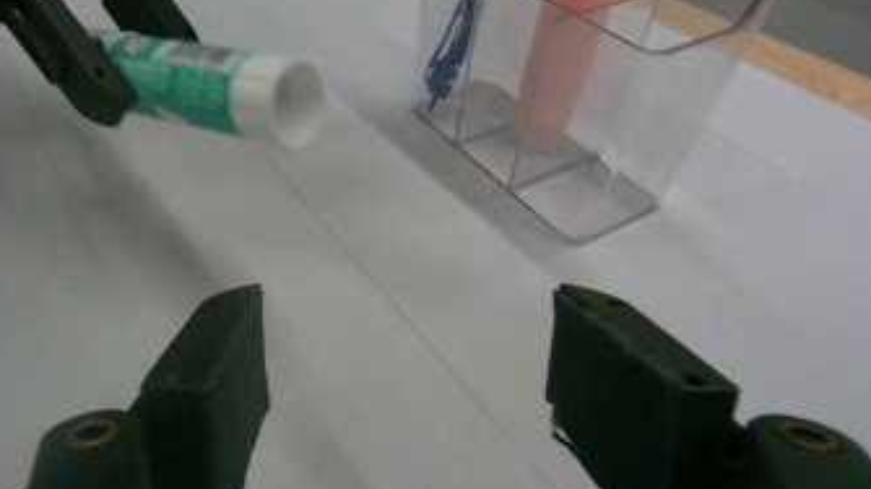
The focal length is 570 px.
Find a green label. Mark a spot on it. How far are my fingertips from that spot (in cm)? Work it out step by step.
Where the fingertips would meet: at (402, 329), depth ≈ 11.2 cm
Green label: at (180, 74), depth ≈ 16.4 cm
Ahead = object depth - fingertip depth = 16.4 - 11.2 = 5.2 cm
Right of the fingertips ≈ -6.0 cm
Down from the fingertips ≈ -7.1 cm
Straight-line distance = √(ahead² + right² + down²) = √(5.2² + (-6.0)² + (-7.1)²) = 10.7 cm
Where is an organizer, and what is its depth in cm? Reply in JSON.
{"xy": [575, 71], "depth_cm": 20.2}
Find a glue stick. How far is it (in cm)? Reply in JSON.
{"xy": [235, 92], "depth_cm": 15.8}
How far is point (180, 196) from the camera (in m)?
0.26
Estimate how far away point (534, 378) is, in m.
0.20
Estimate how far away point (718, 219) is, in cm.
25.5
